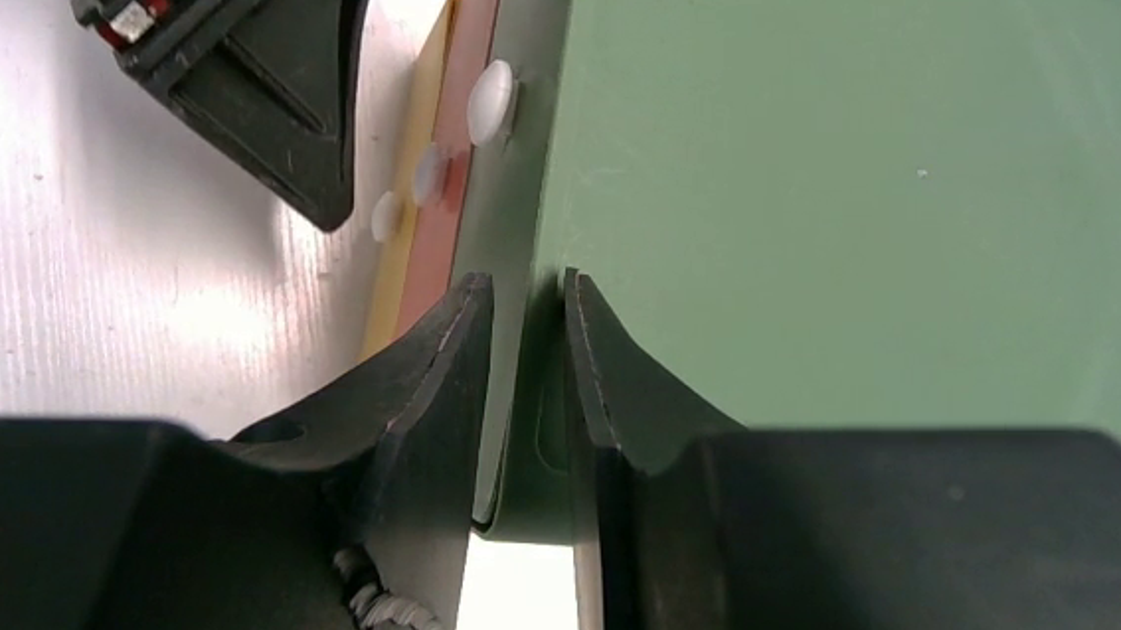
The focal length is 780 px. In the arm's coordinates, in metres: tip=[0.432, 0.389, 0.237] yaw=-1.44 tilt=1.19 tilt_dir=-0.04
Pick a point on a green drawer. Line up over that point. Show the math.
Green drawer: at (845, 127)
Spot straight below the gripper: (525, 293)
Error right in the image ≈ 0.079 m
Error up in the image ≈ 0.044 m
Image right, in the arm's axes = (cos(yaw), sin(yaw)) = (cos(-1.44), sin(-1.44)) = (0.130, -0.991)
Image up, in the arm's axes = (-sin(yaw), cos(yaw)) = (0.991, 0.130)
Move = error right * image right + error up * image up = 0.079 * (0.130, -0.991) + 0.044 * (0.991, 0.130) = (0.054, -0.073) m
Target = tip + move = (0.432, 0.389) + (0.054, -0.073) = (0.486, 0.316) m
Distance to move = sqrt(0.054^2 + (-0.073)^2) = 0.091 m
Lined up already (within 0.02 m)? 0.091 >= 0.02, so no
